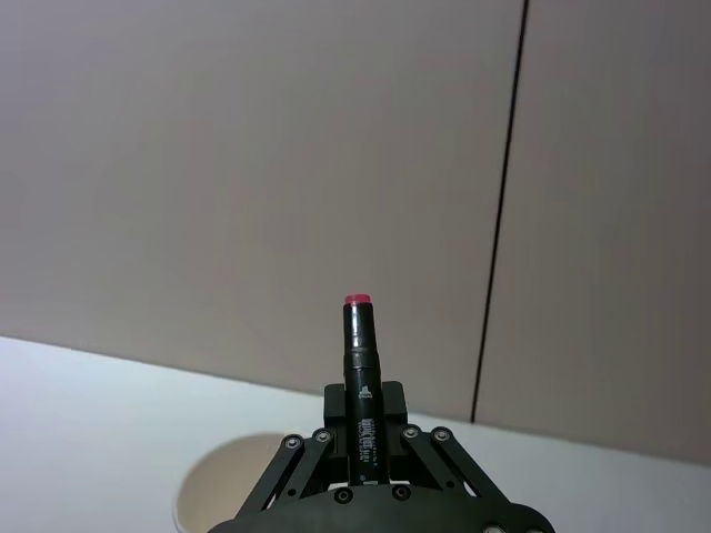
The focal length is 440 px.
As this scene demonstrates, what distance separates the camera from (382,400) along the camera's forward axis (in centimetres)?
14.8

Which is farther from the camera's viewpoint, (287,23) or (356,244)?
(356,244)

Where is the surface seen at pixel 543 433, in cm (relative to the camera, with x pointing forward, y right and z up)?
(40.8, 17.8, -15.7)

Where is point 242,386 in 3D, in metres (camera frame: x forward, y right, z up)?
(0.462, -0.118, -0.127)

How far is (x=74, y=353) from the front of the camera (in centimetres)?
50.7

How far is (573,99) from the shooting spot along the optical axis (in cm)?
34.1

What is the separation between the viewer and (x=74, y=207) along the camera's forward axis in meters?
0.51

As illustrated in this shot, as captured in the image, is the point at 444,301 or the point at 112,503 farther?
the point at 444,301

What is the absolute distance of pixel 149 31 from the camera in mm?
399

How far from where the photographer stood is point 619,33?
31.6cm

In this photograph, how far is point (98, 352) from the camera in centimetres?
61.1

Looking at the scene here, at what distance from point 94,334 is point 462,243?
1.654ft

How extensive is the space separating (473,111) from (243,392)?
35.0 cm

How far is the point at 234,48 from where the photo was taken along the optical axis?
387mm

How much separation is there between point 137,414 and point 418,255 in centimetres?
31.8

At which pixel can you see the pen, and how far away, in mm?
[362,379], 152 mm

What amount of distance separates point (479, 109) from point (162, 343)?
1.536 ft
